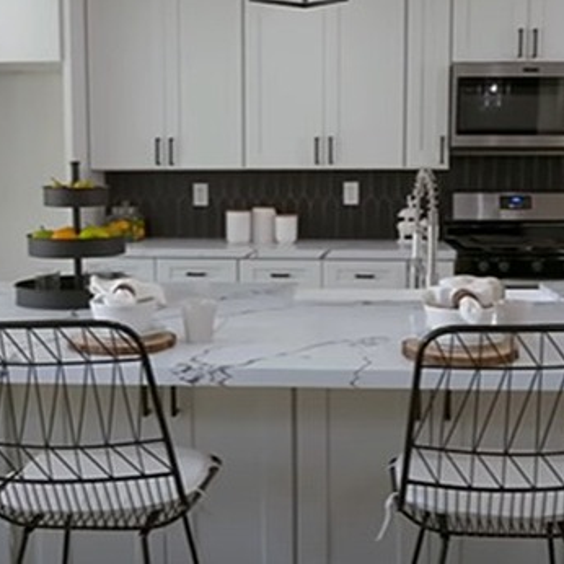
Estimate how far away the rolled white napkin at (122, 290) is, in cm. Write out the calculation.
Endpoints: (89, 290), (164, 292)
Real size ≈ 17.5 cm
Size in the image = √((164 − 89)² + (292 − 290)²) = 75 px
Focal length ≈ 730 px
Depth = focal length × real size / size in the image = 730 × 17.5 / 75 = 170.3 cm
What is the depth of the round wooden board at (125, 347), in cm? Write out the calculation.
Endpoints: (68, 342), (176, 342)
Real size ≈ 23.8 cm
Size in the image = 176 − 68 = 108 px
Depth = focal length × real size / size in the image = 730 × 23.8 / 108 = 160.9 cm
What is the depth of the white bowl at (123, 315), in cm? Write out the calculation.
Endpoints: (90, 312), (158, 311)
Real size ≈ 15.7 cm
Size in the image = √((158 − 90)² + (312 − 311)²) = 68 px
Depth = focal length × real size / size in the image = 730 × 15.7 / 68 = 168.5 cm
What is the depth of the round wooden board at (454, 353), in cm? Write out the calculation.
Endpoints: (401, 353), (519, 351)
Real size ≈ 24.9 cm
Size in the image = √((519 − 401)² + (353 − 351)²) = 118 px
Depth = focal length × real size / size in the image = 730 × 24.9 / 118 = 154.0 cm
